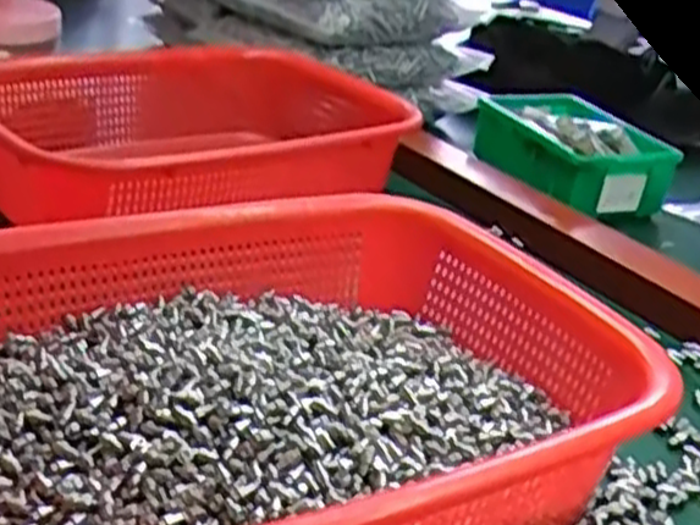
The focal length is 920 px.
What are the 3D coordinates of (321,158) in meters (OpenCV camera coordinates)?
(-0.018, -0.067, 0.587)

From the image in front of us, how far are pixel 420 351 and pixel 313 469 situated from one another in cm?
12.7

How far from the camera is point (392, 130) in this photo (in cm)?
61.8

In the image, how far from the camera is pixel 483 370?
430 mm

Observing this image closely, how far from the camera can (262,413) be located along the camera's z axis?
345mm

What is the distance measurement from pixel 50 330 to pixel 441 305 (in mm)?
193

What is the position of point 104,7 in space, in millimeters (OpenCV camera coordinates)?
(-388, -403, 1438)

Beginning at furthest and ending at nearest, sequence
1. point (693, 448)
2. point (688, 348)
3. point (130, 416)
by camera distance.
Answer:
point (688, 348), point (693, 448), point (130, 416)

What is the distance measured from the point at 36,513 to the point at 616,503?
23.7cm

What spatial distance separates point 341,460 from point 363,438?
0.66 inches

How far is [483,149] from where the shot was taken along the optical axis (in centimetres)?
77.5

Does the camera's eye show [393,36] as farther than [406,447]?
Yes

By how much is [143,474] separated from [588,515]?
18.5 cm

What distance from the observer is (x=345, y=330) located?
1.426 feet

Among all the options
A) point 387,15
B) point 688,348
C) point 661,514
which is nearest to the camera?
point 661,514

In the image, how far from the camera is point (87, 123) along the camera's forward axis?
0.70m

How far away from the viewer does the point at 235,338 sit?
0.39 m

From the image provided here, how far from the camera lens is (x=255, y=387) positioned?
35.4 cm

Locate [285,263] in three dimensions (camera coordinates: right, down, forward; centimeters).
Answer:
(-3.3, 0.0, 46.7)

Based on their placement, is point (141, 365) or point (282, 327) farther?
point (282, 327)

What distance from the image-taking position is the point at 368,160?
62.1 cm

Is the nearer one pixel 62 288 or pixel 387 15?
pixel 62 288

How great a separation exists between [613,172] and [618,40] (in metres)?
0.51
